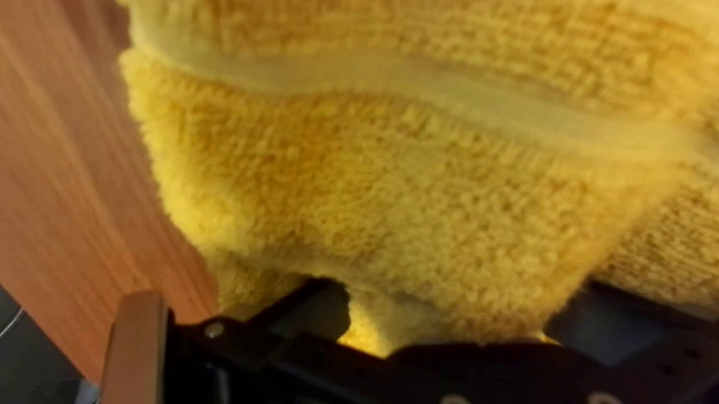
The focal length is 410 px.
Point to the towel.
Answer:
(393, 185)

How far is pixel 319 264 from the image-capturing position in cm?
11.2

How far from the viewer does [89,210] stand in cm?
13.6

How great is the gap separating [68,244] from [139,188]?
4.2 cm

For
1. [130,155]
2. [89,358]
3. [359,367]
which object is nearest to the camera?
[359,367]

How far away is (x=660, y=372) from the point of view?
76mm

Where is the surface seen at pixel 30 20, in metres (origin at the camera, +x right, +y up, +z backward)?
(-0.081, 0.045, -0.102)

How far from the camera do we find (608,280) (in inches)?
4.27

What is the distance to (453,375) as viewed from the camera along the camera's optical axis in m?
0.074

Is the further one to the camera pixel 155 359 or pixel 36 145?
pixel 36 145

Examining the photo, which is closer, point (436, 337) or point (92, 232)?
point (436, 337)

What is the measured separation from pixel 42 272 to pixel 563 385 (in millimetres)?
176

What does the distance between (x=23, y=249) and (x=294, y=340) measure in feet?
0.399

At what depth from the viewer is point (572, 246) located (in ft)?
0.306

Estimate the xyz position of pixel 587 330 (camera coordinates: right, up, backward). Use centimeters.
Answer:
(5.6, -3.1, -10.1)

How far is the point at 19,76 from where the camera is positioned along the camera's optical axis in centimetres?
11.0

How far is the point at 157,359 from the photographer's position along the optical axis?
8.7cm

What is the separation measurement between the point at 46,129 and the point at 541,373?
145 millimetres
